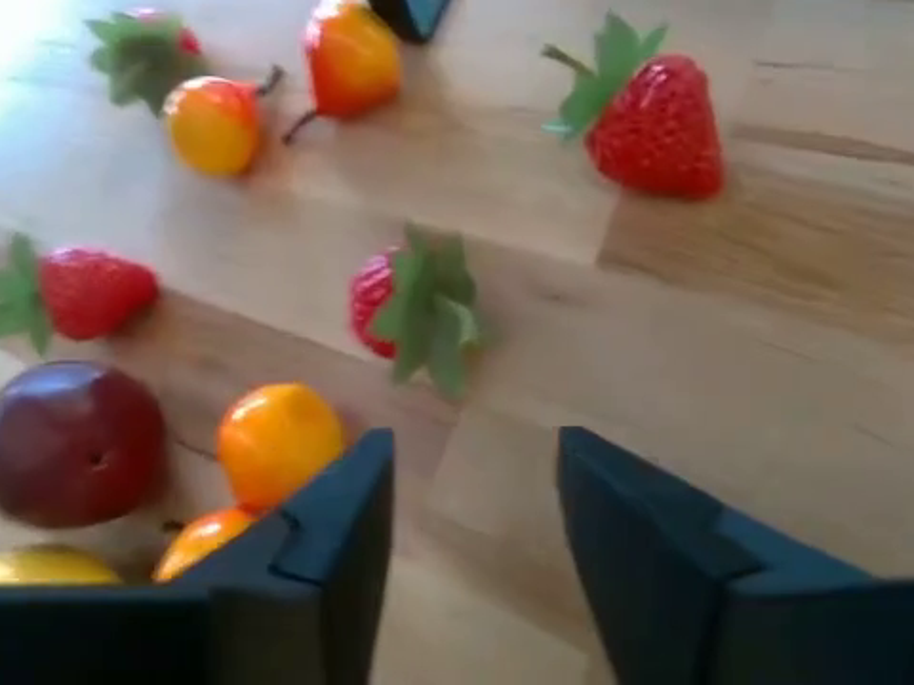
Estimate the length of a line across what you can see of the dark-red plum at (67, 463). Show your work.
True size ≈ 4.4 cm
Edges: (67, 360), (67, 528)
Apparent size = 528 − 360 = 168 px
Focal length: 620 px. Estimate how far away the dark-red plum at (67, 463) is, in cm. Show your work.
Distance = focal length × true size / apparent size = 620 × 4.4 / 168 = 16.2 cm
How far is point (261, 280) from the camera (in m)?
0.198
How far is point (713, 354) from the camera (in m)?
0.146
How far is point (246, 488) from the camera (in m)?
0.151
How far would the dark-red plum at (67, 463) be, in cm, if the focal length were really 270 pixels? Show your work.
Distance = focal length × true size / apparent size = 270 × 4.4 / 168 = 7.1 cm
